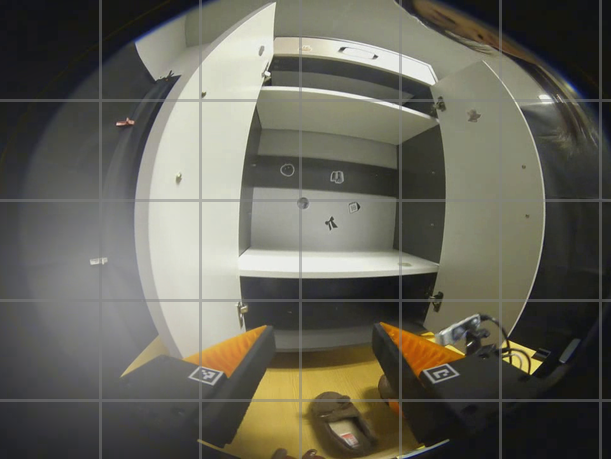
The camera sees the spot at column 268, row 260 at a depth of 449 mm.
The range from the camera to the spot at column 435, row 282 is 407 mm.
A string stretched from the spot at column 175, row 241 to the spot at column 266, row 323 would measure 399 mm.
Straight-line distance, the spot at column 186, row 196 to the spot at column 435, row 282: 523 mm.
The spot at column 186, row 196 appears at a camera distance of 158 mm.
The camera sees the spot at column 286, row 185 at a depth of 634 mm.
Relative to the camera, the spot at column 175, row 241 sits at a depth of 144 mm.
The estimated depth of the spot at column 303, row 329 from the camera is 435 mm.
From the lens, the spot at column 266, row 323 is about 452 mm away.
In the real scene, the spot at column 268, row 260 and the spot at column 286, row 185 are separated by 303 mm, point to point.
